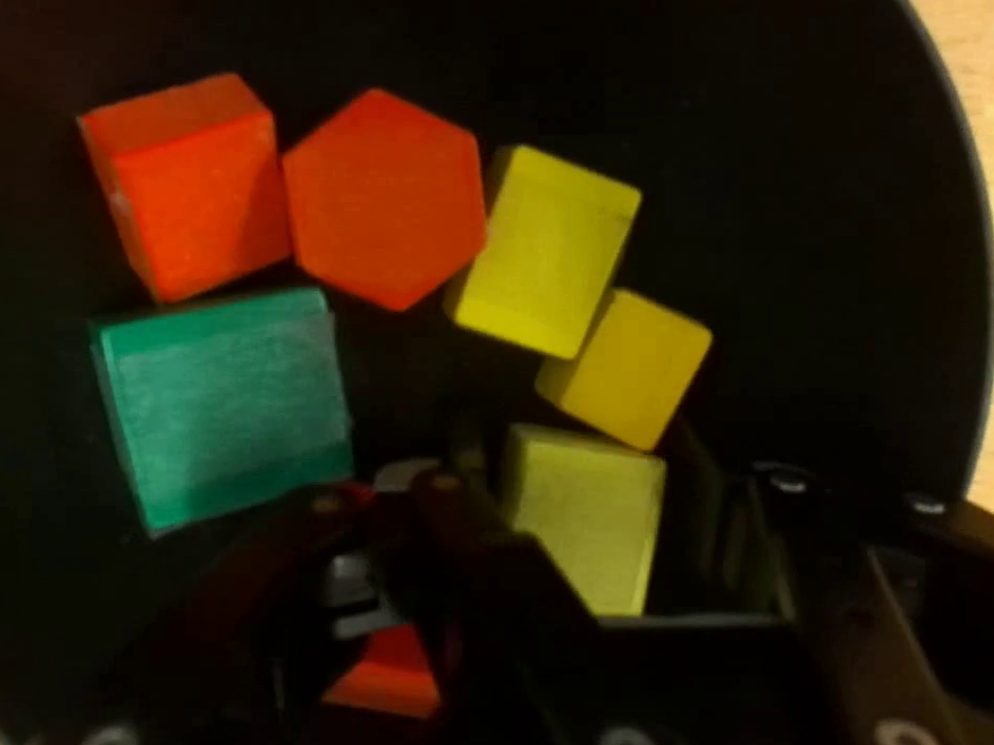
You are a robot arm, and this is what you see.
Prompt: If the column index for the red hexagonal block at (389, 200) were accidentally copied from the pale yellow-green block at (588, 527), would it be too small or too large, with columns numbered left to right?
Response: too large

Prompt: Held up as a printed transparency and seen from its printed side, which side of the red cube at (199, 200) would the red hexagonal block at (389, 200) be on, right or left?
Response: right

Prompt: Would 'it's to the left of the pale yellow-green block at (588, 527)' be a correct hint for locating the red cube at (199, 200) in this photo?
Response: yes

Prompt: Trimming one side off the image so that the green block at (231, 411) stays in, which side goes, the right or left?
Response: right

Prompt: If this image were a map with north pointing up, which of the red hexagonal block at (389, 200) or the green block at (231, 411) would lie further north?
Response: the red hexagonal block

